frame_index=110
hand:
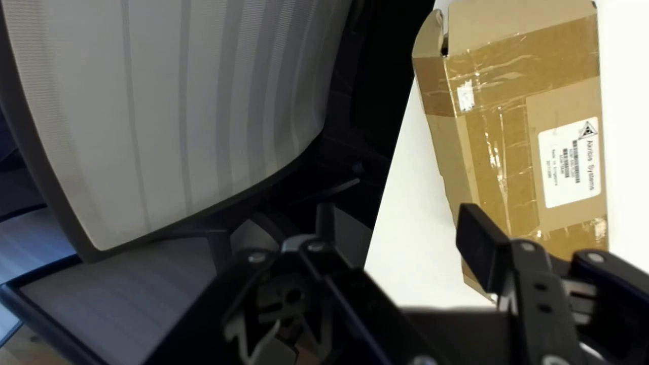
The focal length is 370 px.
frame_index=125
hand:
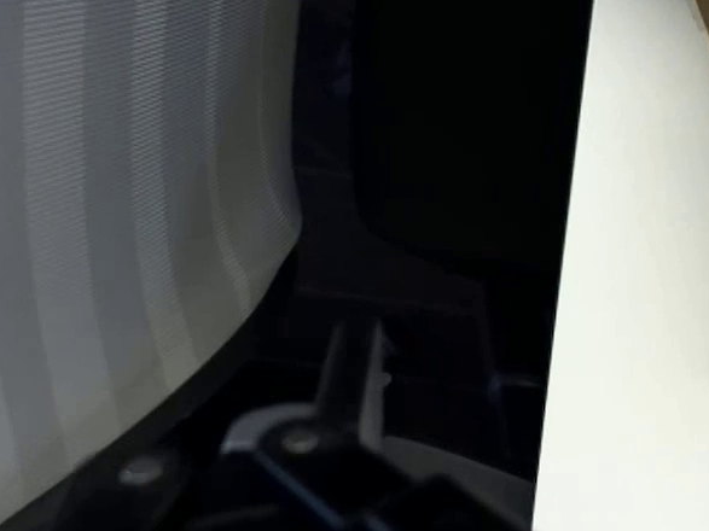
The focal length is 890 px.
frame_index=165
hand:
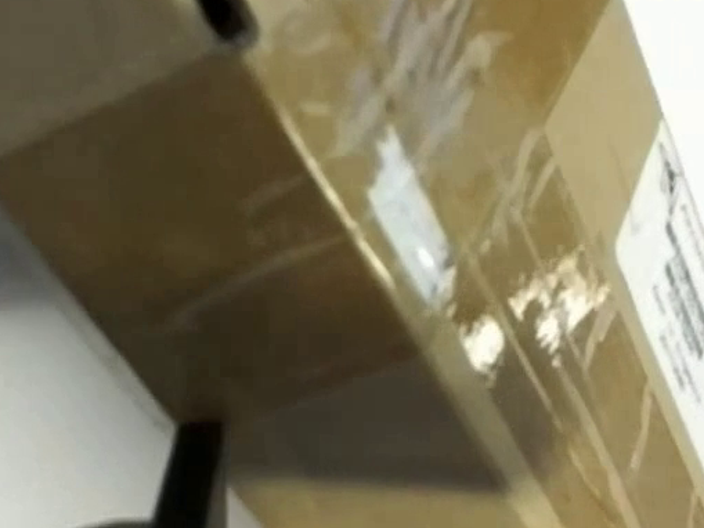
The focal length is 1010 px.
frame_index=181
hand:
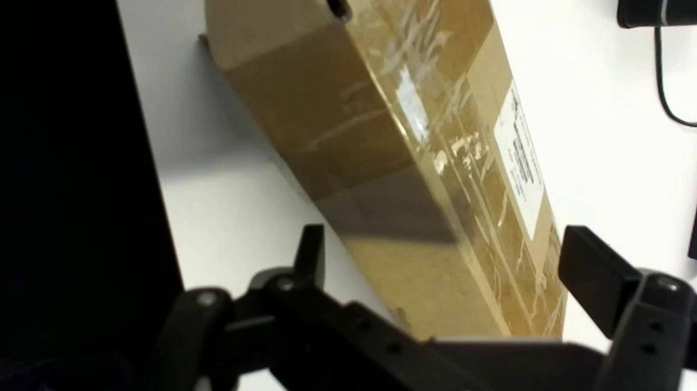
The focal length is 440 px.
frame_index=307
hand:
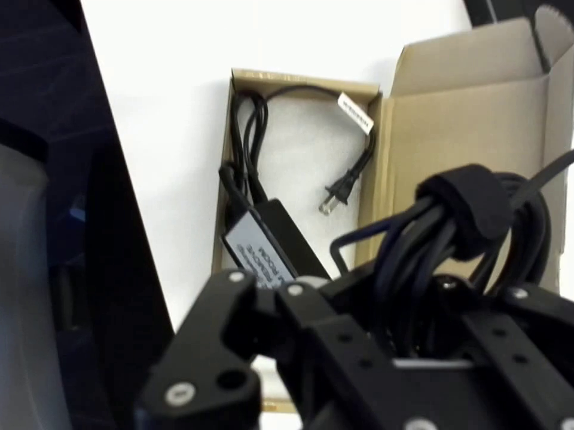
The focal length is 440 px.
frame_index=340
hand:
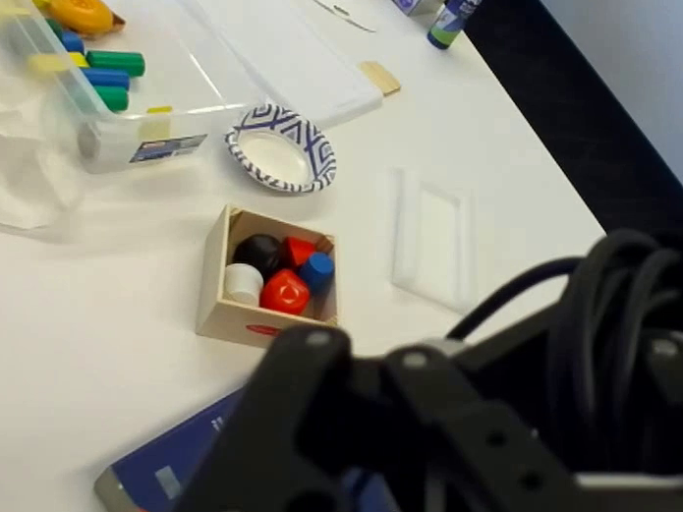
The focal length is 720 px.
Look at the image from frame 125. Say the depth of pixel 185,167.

48.6 cm

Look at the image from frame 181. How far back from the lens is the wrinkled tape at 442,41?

17.0 cm

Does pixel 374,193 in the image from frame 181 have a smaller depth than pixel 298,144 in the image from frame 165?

no

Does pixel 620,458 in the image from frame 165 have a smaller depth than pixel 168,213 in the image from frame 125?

yes

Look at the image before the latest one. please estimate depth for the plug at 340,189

39.1 cm

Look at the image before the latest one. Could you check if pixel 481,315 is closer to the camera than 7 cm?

no

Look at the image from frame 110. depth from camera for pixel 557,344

7.4 cm

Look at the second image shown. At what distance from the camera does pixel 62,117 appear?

40.6 cm

